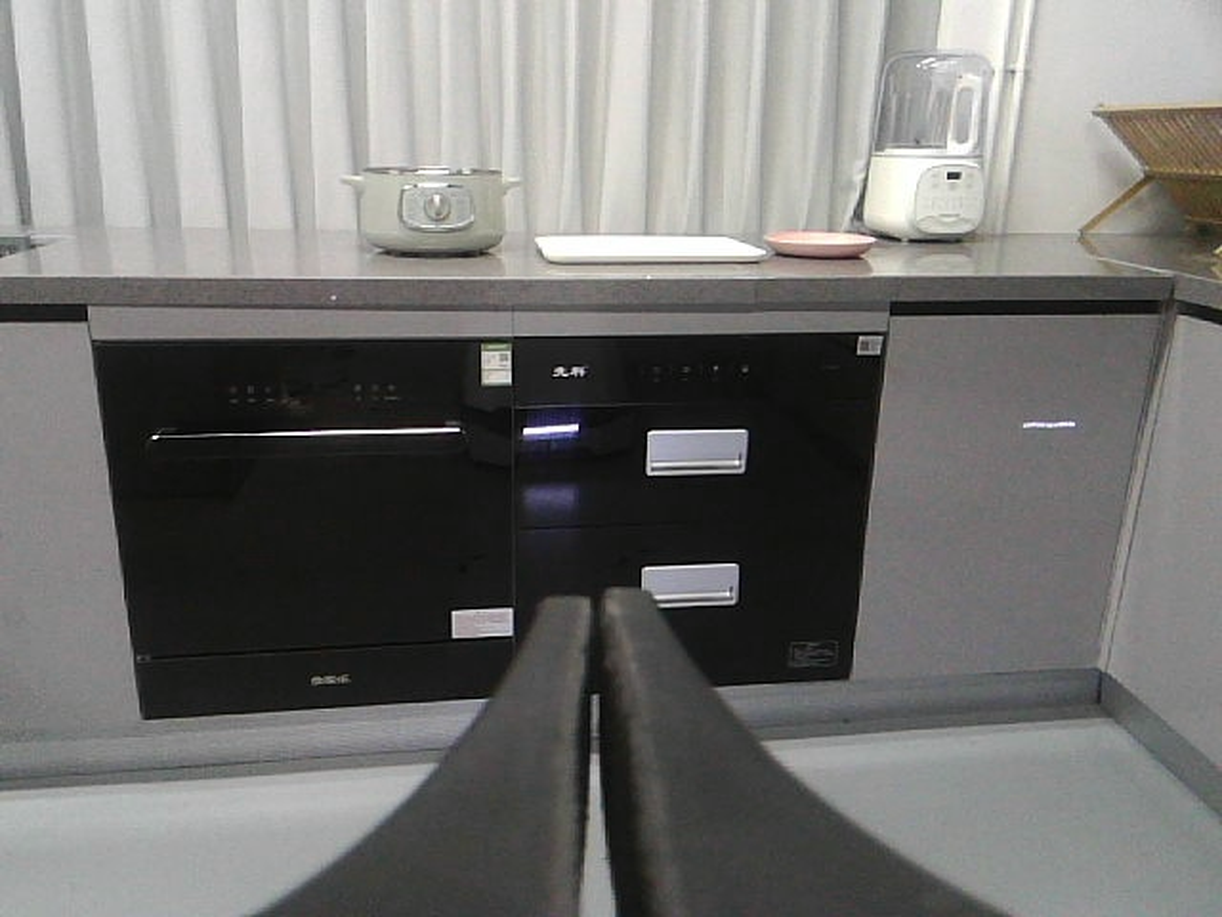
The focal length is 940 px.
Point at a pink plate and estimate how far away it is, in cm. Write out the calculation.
Pixel: (820, 241)
Edge pixels: (770, 244), (869, 244)
Apparent size = 869 - 770 = 99 px
Actual size ≈ 16.9 cm
Distance from the camera = focal length * actual size / apparent size = 940 * 16.9 / 99 = 160.5 cm
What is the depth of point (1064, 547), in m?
1.643
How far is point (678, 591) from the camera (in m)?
1.582
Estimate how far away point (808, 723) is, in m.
1.699
